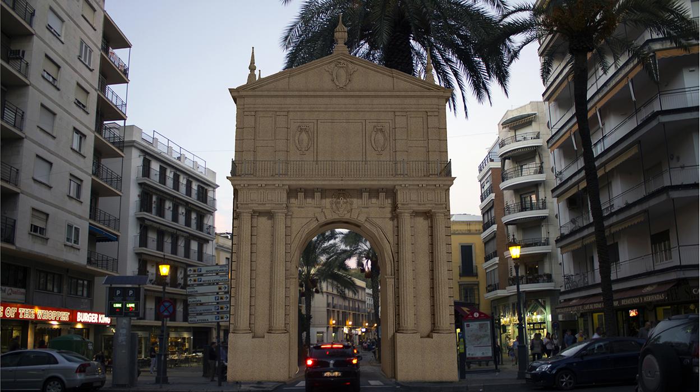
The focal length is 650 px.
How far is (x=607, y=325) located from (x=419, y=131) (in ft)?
30.5

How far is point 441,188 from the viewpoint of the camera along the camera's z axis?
74.9 feet

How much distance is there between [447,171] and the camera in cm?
2325

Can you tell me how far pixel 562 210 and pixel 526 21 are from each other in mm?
19623

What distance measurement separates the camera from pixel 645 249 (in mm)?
30906

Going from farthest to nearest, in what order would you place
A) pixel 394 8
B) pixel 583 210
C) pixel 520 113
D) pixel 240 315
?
1. pixel 520 113
2. pixel 583 210
3. pixel 394 8
4. pixel 240 315

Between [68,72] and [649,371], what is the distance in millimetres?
32413

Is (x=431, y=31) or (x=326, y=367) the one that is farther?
(x=431, y=31)

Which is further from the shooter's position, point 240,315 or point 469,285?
point 469,285

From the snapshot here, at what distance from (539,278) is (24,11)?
36.3 metres

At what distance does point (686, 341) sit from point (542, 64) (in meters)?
17.6

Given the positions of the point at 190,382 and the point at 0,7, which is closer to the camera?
the point at 190,382

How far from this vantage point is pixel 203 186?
6034 cm

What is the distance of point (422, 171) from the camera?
23.5 meters

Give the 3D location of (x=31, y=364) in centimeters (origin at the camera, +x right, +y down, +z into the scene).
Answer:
(-875, 461, 1778)

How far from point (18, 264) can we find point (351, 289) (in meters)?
27.8

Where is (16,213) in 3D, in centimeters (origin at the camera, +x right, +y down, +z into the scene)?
(-1515, 80, 2945)

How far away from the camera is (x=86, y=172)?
36344 mm

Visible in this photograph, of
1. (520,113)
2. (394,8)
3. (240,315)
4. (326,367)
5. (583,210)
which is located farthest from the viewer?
(520,113)

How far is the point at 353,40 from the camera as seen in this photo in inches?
1130

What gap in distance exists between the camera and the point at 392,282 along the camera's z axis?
23172mm

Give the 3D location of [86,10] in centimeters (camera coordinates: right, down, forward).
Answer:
(-1519, -1066, 3738)

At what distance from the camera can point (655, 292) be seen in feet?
85.2
